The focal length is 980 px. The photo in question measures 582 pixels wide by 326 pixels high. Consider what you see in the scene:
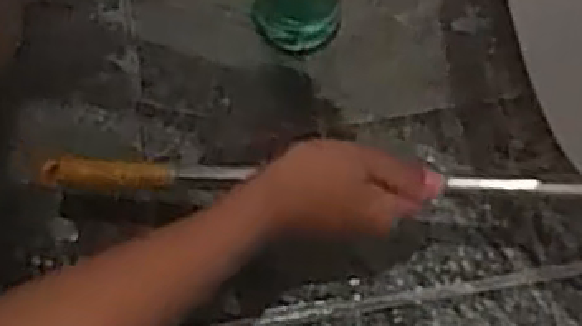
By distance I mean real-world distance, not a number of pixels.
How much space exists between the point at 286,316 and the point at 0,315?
0.859 feet

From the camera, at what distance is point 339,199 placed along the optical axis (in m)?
0.575

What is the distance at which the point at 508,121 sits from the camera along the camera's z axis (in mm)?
733

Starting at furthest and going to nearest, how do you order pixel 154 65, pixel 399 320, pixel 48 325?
pixel 154 65, pixel 399 320, pixel 48 325

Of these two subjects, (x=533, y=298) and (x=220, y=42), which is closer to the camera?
(x=533, y=298)

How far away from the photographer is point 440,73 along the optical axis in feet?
2.465

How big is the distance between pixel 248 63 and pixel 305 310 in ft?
0.648

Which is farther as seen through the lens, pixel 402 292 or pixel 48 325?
pixel 402 292

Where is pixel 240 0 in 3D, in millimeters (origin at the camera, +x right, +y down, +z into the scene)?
(-40, -128, 770)

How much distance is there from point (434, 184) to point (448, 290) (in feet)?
0.413

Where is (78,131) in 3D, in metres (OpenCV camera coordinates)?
(-0.162, -0.024, 0.739)

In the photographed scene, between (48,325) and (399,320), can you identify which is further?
(399,320)

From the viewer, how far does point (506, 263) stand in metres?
0.692

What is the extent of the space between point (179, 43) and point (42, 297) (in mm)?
333

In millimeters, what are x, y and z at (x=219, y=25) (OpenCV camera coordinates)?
(-57, -108, 768)

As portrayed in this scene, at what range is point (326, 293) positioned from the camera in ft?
2.270

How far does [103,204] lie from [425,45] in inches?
10.83

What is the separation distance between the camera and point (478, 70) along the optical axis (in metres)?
0.750

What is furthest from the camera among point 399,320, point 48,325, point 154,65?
point 154,65

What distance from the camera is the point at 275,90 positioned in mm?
748

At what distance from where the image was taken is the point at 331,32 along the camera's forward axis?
753 millimetres

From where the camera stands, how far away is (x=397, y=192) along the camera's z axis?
58.6cm

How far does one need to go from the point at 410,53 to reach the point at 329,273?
0.187m
